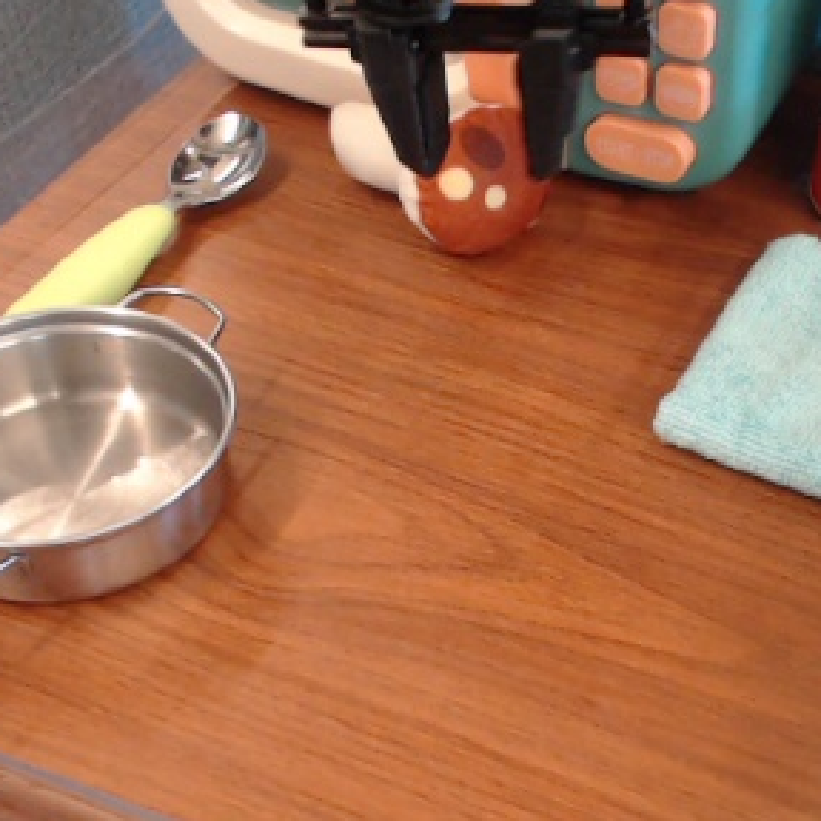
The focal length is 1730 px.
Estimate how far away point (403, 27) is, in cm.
47.9
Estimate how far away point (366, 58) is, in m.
0.481
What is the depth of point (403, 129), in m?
0.500
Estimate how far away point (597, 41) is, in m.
0.479
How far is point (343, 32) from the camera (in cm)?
48.7
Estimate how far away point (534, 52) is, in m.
0.476
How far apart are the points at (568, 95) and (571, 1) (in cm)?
2.5
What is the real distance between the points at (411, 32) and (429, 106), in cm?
2.9
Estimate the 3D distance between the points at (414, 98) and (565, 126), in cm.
4.4
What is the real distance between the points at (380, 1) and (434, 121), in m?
0.047
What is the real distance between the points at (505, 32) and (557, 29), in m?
0.019
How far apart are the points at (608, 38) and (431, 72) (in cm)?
6.1
